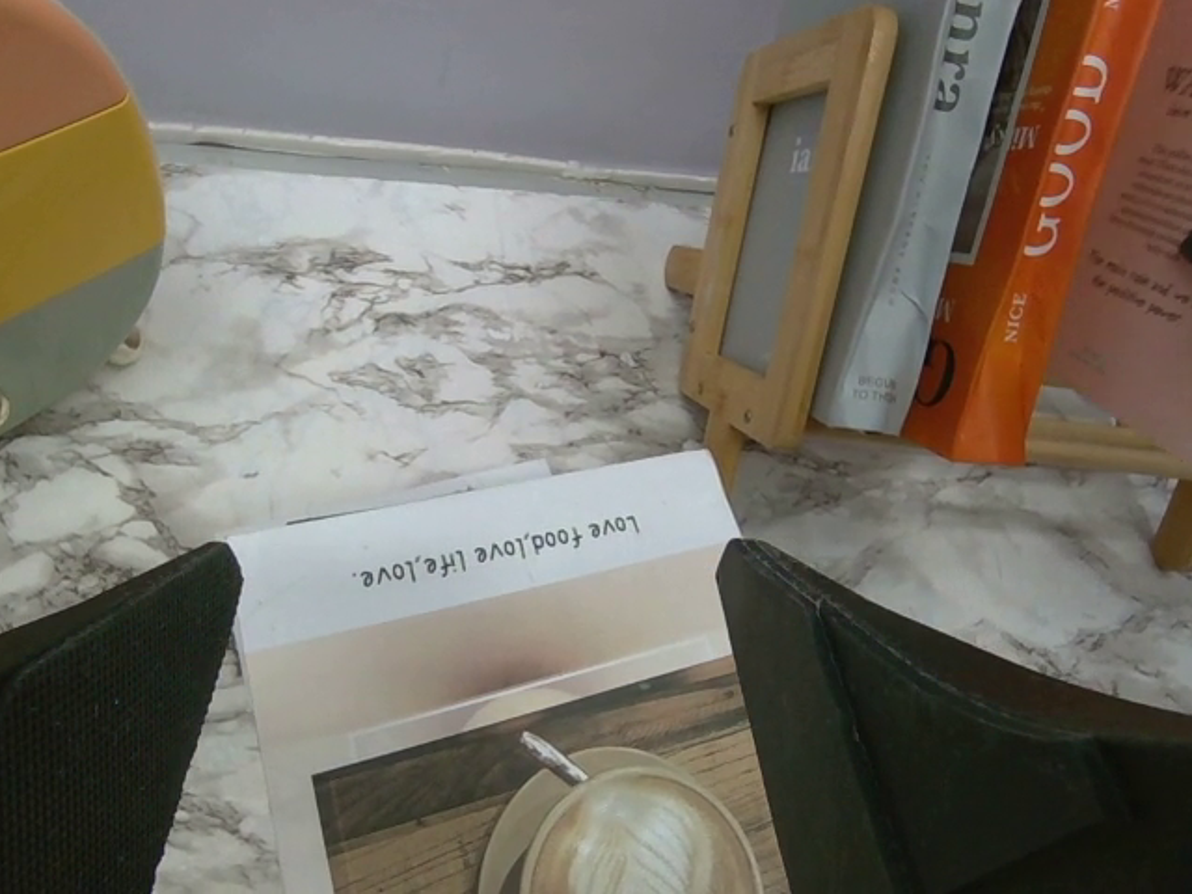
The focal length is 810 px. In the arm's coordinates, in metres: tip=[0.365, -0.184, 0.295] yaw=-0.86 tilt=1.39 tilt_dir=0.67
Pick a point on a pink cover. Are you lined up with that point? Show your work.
Pink cover: pixel (1159, 352)
Going straight down, the gripper lands at: (425, 671)
Error right in the image ≈ 0.305 m
Error up in the image ≈ 0.147 m
Image right, in the arm's axes = (cos(yaw), sin(yaw)) = (cos(-0.86), sin(-0.86)) = (0.652, -0.758)
Image up, in the arm's axes = (-sin(yaw), cos(yaw)) = (0.758, 0.652)
Move = error right * image right + error up * image up = 0.305 * (0.652, -0.758) + 0.147 * (0.758, 0.652) = (0.310, -0.135) m
Goal = tip + move = (0.365, -0.184) + (0.310, -0.135) = (0.675, -0.319) m
Length of the move = sqrt(0.310^2 + (-0.135)^2) = 0.338 m
Lined up (within 0.02 m)? 0.338 >= 0.02, so no
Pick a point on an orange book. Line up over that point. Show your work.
Orange book: pixel (1006, 284)
Going straight down, the gripper lands at: (425, 671)
Error right in the image ≈ 0.240 m
Error up in the image ≈ 0.175 m
Image right, in the arm's axes = (cos(yaw), sin(yaw)) = (cos(-0.86), sin(-0.86)) = (0.652, -0.758)
Image up, in the arm's axes = (-sin(yaw), cos(yaw)) = (0.758, 0.652)
Move = error right * image right + error up * image up = 0.240 * (0.652, -0.758) + 0.175 * (0.758, 0.652) = (0.289, -0.068) m
Goal = tip + move = (0.365, -0.184) + (0.289, -0.068) = (0.654, -0.252) m
Length of the move = sqrt(0.289^2 + (-0.068)^2) = 0.297 m
Already lined up (within 0.02 m)? 0.297 >= 0.02, so no
